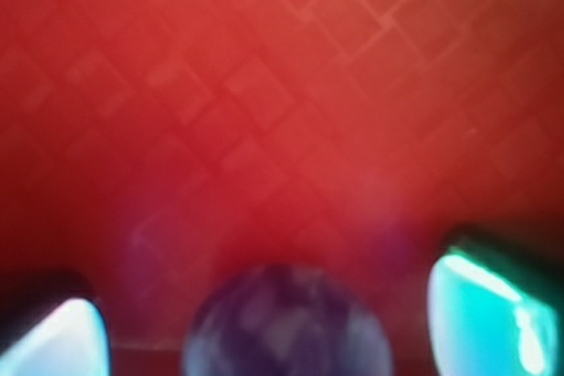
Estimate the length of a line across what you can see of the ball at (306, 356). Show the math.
Real size ≈ 2.4 cm
Edge pixels: (182, 356), (391, 356)
Size in pixels = 391 - 182 = 209 px
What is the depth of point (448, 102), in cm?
6.1
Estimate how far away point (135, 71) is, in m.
0.061
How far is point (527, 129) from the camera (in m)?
0.062
